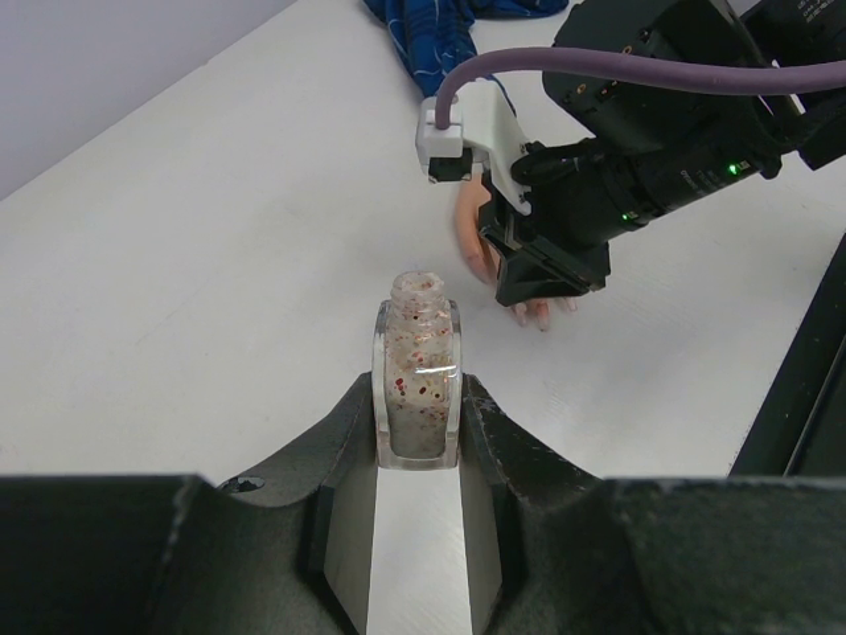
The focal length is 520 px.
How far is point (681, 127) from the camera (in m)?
0.23
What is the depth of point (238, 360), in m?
0.43
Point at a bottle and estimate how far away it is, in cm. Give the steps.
Location: (418, 331)
Edge pixels: (417, 273), (417, 468)
Apparent size = 468 − 273 = 195 px
Actual size ≈ 4.7 cm
Depth = focal length × actual size ÷ apparent size = 520 × 4.7 ÷ 195 = 12.5 cm
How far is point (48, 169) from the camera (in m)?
0.56
